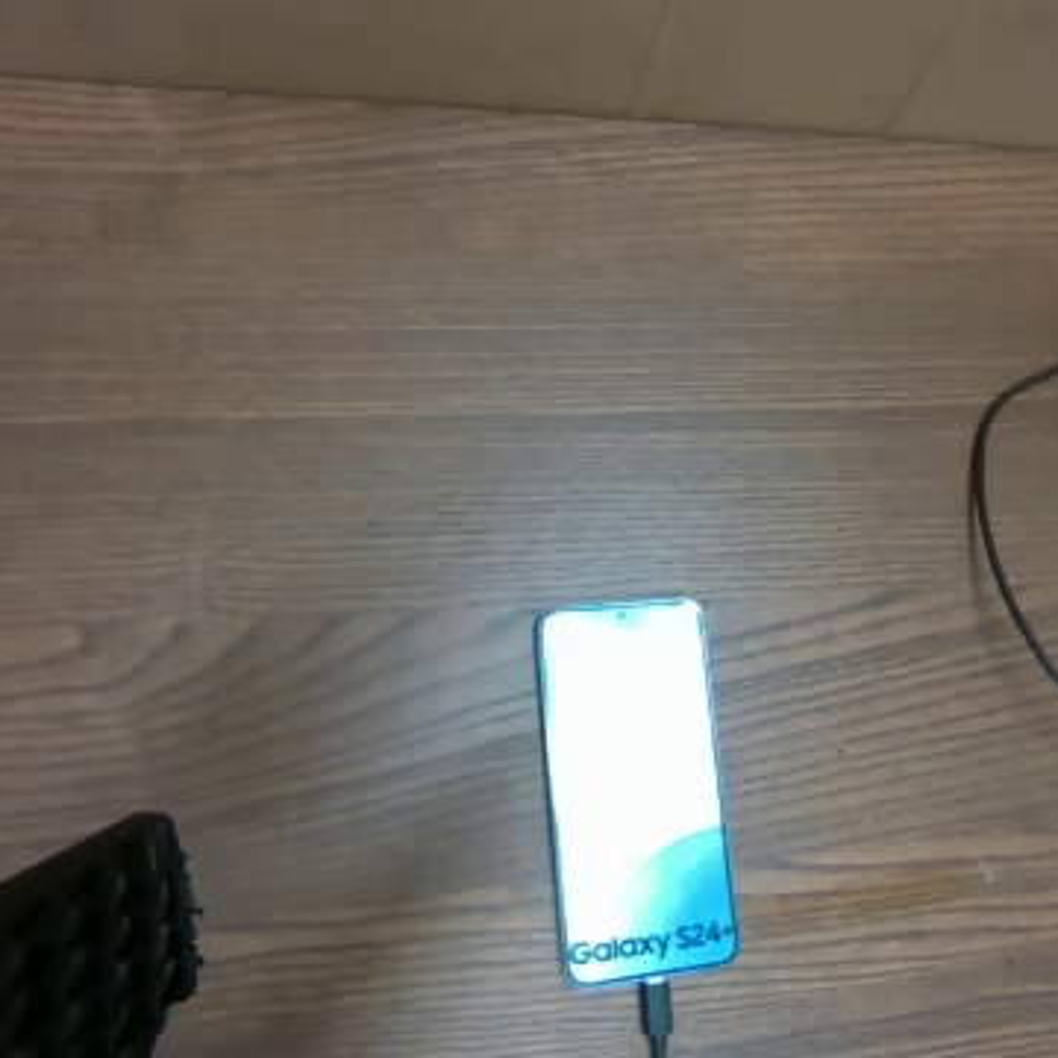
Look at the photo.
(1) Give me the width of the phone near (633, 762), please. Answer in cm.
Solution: 7.5
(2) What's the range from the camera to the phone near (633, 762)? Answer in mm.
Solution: 416
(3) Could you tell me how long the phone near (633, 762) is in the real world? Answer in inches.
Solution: 6.2
